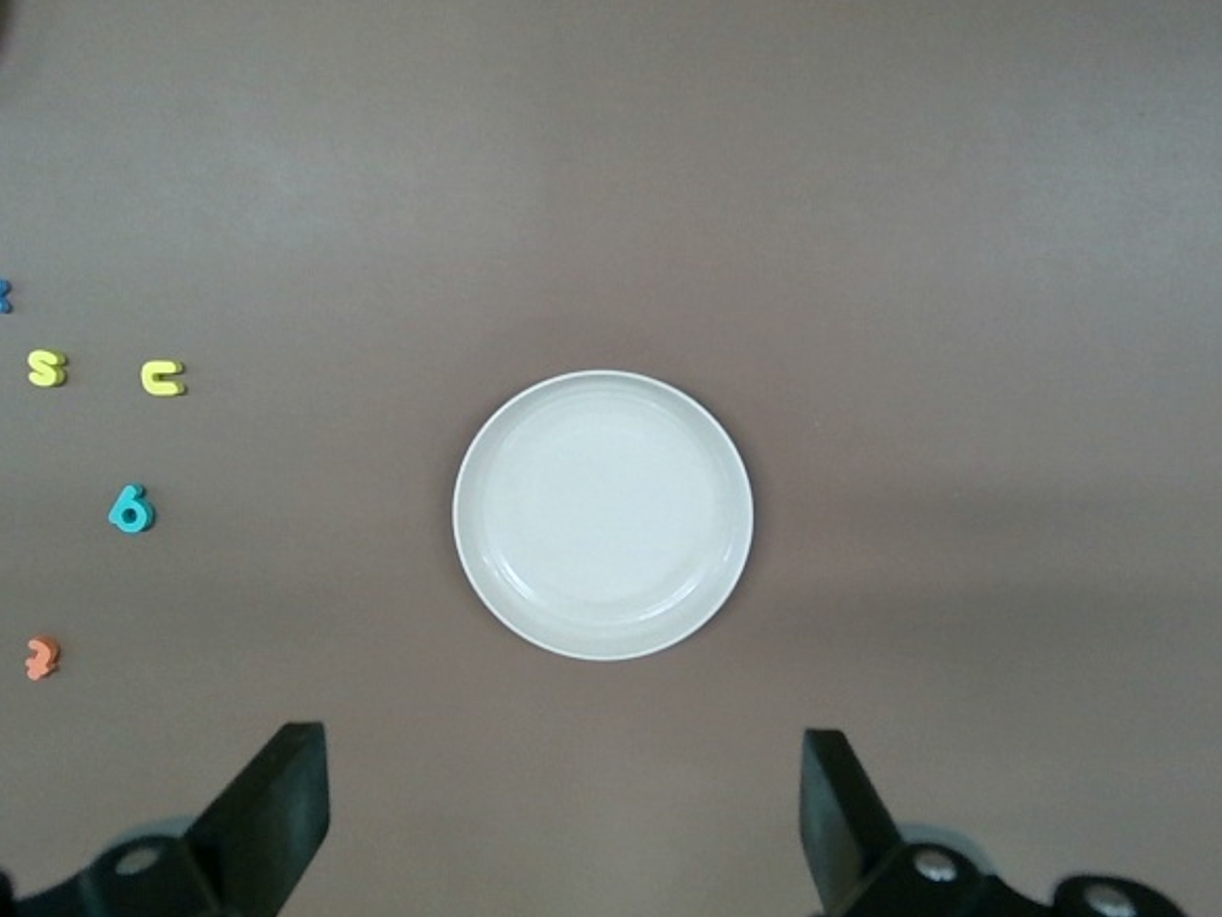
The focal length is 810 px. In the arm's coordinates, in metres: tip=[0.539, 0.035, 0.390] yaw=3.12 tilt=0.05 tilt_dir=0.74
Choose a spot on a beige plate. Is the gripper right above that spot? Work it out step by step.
Beige plate: at (603, 518)
Going straight down, the gripper lands at: (625, 452)
Offset right in the picture ≈ -0.015 m
Offset up in the picture ≈ -0.045 m
Picture right, in the arm's axes = (cos(yaw), sin(yaw)) = (cos(3.12), sin(3.12)) = (-1.000, 0.022)
Picture up, in the arm's axes = (-sin(yaw), cos(yaw)) = (-0.022, -1.000)
Move = offset right * picture right + offset up * picture up = -0.015 * (-1.000, 0.022) + (-0.045) * (-0.022, -1.000) = (0.016, 0.045) m
Target = tip + move = (0.539, 0.035) + (0.016, 0.045) = (0.555, 0.080) m
Length of the move = sqrt(0.016^2 + 0.045^2) = 0.048 m
Lined up (within 0.02 m)? 0.048 >= 0.02, so no
